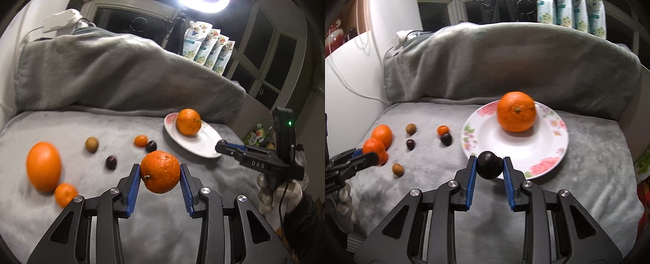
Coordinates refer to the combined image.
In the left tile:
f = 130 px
the grey blanket located at (61, 125) distance from viewpoint (millimetres) = 219
the spot at pixel (215, 91) distance from viewpoint (millimetres) = 391
the spot at pixel (233, 140) distance from viewpoint (millimetres) = 432
the spot at pixel (123, 108) distance from viewpoint (millimetres) = 335
the spot at pixel (114, 34) distance from viewpoint (millimetres) = 219
the spot at pixel (69, 51) distance from viewpoint (millimetres) = 173
